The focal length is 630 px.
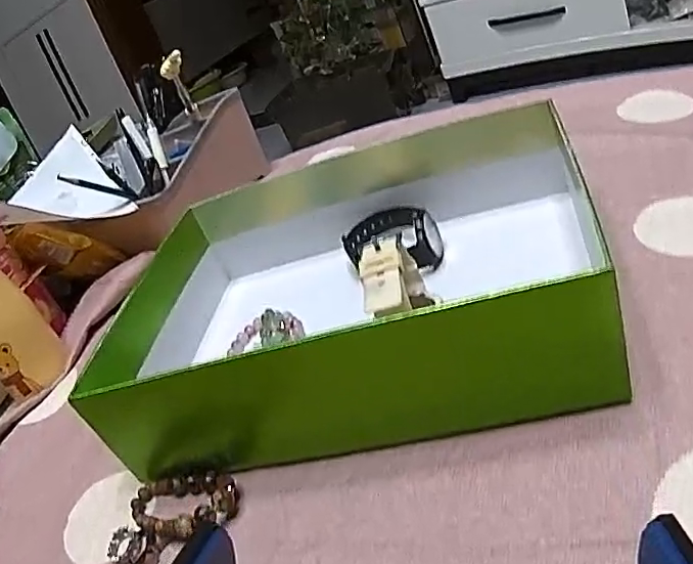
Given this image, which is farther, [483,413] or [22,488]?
[22,488]

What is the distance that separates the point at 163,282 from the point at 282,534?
20.7 cm

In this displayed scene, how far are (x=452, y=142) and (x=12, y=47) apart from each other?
10.066 feet

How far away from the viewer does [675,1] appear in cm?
157.7

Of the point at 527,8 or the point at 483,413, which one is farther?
the point at 527,8

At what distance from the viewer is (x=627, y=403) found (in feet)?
0.840

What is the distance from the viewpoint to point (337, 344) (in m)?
0.257

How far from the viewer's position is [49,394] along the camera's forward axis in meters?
0.489

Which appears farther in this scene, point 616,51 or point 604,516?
point 616,51

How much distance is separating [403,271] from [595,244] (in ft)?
0.313

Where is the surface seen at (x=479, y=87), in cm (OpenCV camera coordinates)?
(40.7, -62.8, 191.9)

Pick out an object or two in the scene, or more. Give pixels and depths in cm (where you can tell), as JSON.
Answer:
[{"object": "black band", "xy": [395, 234]}, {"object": "brown wooden bead bracelet", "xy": [185, 501]}, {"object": "pinkish bead bracelet", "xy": [272, 327]}, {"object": "yellow bear bottle", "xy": [1, 321], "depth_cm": 46.8}, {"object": "small silver ring", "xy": [126, 547]}, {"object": "cream watch", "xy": [391, 286], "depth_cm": 30.2}]

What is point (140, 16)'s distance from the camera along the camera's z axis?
8.729 ft

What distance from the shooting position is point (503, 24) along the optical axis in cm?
174.5

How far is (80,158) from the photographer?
2.112 ft

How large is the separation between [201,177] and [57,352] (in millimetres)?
220

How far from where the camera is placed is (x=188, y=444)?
31.2cm

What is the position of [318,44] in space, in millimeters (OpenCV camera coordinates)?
(-113, -802, 2030)
